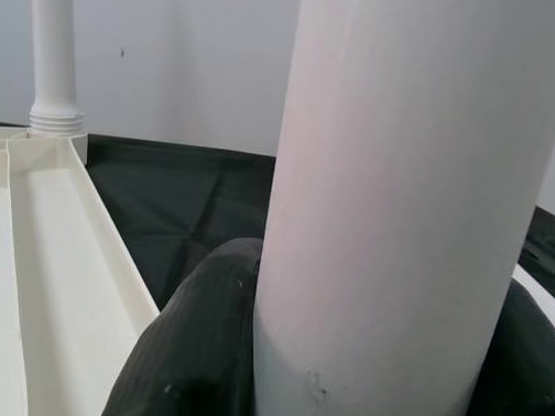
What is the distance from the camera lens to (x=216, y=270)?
0.070 meters

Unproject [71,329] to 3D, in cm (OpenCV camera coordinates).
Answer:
(-10.4, 6.2, 22.9)

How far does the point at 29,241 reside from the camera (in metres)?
0.320

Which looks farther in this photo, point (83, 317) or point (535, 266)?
point (535, 266)

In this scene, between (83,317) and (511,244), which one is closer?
(511,244)

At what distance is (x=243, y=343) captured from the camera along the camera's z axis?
6.1 centimetres

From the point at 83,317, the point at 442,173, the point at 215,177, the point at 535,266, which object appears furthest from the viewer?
the point at 215,177

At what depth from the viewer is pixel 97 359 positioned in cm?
20.7

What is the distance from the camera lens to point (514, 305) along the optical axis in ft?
0.205

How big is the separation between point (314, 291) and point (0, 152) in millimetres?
473

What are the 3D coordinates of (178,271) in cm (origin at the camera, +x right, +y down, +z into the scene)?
(-6.9, 4.5, 31.6)

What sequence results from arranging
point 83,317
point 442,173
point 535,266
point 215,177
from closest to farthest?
1. point 442,173
2. point 83,317
3. point 535,266
4. point 215,177

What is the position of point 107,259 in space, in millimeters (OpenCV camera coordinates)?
(-107, 32, 285)

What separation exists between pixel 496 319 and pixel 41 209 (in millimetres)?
387

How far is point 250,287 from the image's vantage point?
68 millimetres

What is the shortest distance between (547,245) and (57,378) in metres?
0.499

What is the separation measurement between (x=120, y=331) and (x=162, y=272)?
0.088m

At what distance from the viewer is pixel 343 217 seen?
54 mm

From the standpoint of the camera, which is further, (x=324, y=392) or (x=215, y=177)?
(x=215, y=177)

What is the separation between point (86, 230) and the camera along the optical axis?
330 mm

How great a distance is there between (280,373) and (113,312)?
203 mm

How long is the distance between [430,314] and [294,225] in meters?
0.020

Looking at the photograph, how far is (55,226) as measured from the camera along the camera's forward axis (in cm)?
34.4
